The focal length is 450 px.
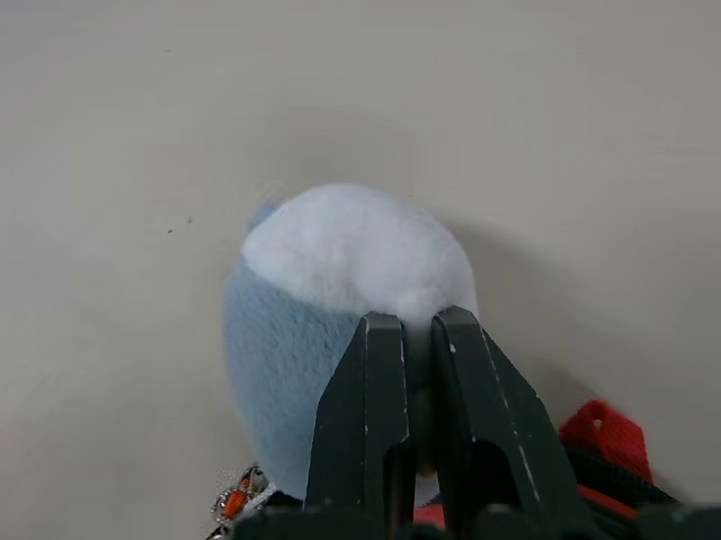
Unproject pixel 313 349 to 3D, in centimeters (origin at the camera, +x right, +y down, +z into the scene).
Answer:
(-0.9, 1.7, 9.7)

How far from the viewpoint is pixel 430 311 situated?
89 mm

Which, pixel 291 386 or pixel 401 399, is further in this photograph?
pixel 291 386

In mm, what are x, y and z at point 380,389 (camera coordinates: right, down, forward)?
(4, 18, 67)

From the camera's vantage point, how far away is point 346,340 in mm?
95

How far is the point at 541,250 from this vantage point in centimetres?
16.3

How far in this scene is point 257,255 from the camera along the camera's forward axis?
0.106 metres

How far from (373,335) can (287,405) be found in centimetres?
3.1

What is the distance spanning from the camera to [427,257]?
95mm

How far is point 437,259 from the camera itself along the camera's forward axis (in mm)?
95

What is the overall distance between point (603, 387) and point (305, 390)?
9.9 centimetres

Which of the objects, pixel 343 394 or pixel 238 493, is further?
pixel 238 493

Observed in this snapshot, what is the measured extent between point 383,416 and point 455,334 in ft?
0.076

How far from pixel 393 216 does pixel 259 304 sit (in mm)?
37

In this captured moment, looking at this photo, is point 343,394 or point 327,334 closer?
point 343,394

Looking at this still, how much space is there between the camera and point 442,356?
0.076m

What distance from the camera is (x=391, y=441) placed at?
60 millimetres
